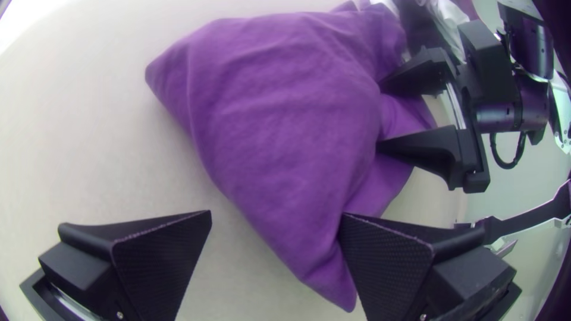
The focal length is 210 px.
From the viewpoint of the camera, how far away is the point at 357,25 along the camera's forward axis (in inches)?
5.40

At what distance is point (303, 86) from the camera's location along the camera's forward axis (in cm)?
9.7

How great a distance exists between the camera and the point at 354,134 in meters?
0.102

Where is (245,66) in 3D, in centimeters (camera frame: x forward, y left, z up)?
(9.1, 1.2, 4.8)

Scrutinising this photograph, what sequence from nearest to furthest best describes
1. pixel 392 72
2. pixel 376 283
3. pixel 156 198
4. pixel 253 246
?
pixel 376 283 < pixel 156 198 < pixel 253 246 < pixel 392 72

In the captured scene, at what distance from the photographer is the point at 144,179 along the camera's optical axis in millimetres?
110

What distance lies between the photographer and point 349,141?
3.96 inches

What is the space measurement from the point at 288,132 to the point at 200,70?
52 millimetres

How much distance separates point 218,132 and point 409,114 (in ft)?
0.644

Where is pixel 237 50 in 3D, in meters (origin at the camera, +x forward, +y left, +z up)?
(0.091, 0.017, 0.057)

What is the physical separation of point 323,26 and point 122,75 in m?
0.143

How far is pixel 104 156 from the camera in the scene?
100 mm

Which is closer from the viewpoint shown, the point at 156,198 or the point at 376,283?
the point at 376,283

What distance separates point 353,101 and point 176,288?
128 millimetres

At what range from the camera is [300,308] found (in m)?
0.141

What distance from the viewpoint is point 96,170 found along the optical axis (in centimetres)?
9.6

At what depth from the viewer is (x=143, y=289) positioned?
4.8 centimetres

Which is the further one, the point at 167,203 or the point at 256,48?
the point at 167,203

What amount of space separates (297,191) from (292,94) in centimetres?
4.6

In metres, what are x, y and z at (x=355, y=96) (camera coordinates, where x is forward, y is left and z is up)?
(0.106, -0.048, 0.039)

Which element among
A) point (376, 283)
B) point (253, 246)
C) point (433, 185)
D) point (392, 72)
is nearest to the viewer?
point (376, 283)

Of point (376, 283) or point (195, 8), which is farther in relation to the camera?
point (195, 8)

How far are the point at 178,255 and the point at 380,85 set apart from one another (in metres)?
0.226
